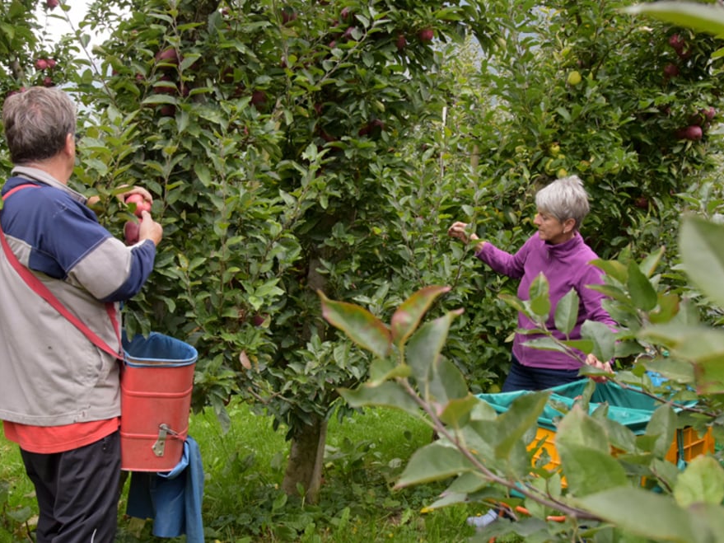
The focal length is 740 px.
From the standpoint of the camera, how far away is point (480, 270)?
3.90 metres

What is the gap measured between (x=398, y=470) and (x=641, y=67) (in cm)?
280

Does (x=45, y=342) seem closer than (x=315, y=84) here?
Yes

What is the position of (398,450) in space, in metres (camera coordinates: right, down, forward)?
(0.23, 1.12, 4.63)

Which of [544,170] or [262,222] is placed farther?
[544,170]

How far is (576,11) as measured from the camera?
4388 millimetres

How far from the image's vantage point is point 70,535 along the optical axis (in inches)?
80.5

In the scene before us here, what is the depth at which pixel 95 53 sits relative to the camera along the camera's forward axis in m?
2.80

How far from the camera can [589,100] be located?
411 centimetres

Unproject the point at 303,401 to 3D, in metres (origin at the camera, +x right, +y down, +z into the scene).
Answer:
(-0.24, 0.54, 3.07)

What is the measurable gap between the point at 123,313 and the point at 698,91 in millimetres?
3515

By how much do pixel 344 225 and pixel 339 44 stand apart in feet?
2.60

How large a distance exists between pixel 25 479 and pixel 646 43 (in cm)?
436

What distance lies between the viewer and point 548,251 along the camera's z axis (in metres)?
3.39

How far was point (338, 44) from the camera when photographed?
125 inches

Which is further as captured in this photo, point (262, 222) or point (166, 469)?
point (262, 222)

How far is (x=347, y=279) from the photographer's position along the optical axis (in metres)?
3.29

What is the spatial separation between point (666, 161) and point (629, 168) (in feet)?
1.54

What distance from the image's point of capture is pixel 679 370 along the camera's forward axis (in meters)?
0.98

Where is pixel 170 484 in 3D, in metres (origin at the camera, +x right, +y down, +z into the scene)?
(-0.60, 0.67, 2.32)

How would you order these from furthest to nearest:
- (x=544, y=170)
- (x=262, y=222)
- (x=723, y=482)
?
(x=544, y=170) > (x=262, y=222) > (x=723, y=482)

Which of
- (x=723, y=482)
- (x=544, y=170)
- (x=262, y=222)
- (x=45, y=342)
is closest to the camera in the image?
(x=723, y=482)

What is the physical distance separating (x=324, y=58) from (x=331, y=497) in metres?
2.16
